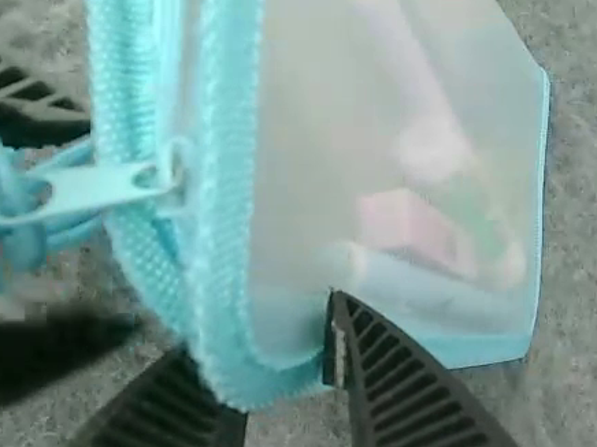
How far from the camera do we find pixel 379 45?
224 mm

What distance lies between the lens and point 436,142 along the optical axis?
231 millimetres

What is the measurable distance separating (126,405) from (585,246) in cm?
24.3

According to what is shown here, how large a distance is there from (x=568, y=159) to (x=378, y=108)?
0.13 metres

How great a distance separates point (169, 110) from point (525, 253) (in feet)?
0.65

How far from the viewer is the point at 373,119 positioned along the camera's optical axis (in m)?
0.21

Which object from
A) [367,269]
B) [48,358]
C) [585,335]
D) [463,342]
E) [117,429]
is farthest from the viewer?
[585,335]

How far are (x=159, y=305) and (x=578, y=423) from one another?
0.712 ft

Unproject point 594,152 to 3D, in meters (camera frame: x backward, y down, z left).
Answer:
(-0.294, -0.035, -0.146)

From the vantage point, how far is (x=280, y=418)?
8.86 inches

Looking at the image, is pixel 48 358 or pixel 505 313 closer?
pixel 48 358

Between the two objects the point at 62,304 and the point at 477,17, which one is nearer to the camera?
the point at 62,304

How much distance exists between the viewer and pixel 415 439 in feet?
0.29

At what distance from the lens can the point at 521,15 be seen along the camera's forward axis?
30.6 centimetres

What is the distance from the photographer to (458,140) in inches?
9.41

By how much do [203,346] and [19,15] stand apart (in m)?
0.19

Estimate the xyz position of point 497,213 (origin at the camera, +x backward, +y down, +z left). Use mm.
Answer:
(-244, -4, -80)

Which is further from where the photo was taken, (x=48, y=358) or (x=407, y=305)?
(x=407, y=305)

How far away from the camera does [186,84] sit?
0.10m

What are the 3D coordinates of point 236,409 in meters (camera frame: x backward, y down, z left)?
(-0.104, 0.031, 0.010)

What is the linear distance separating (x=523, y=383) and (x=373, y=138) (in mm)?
126

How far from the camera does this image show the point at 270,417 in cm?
22.4

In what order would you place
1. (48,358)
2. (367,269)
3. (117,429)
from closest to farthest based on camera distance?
(117,429), (48,358), (367,269)
